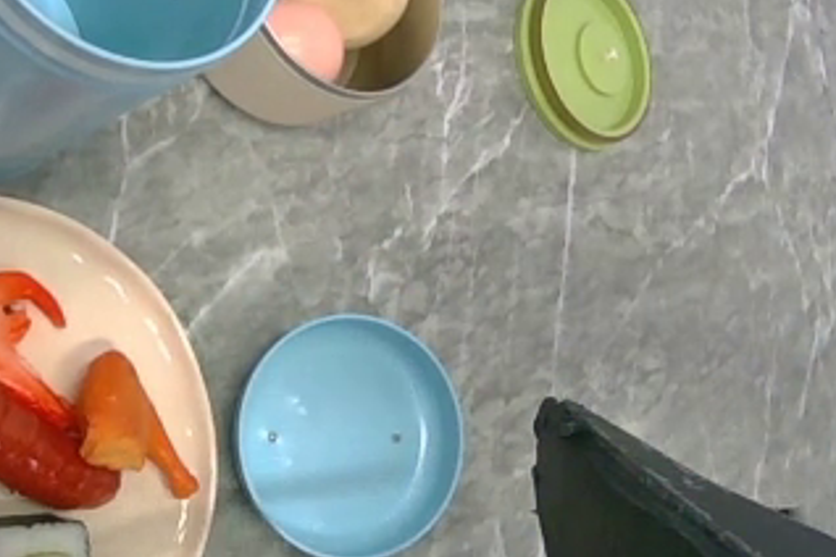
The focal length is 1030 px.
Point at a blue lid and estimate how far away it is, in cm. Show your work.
Position in the image: (350, 426)
Edge pixels: (237, 438), (461, 438)
Size in the image = 461 − 237 = 224 px
Real size ≈ 10.8 cm
Depth = focal length × real size / size in the image = 1030 × 10.8 / 224 = 49.7 cm
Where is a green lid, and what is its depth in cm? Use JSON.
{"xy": [584, 59], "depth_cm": 63.4}
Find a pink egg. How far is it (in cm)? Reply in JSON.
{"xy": [303, 27], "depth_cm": 46.5}
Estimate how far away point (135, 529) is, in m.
0.43
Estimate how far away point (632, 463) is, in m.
0.11
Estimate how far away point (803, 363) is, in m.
0.77
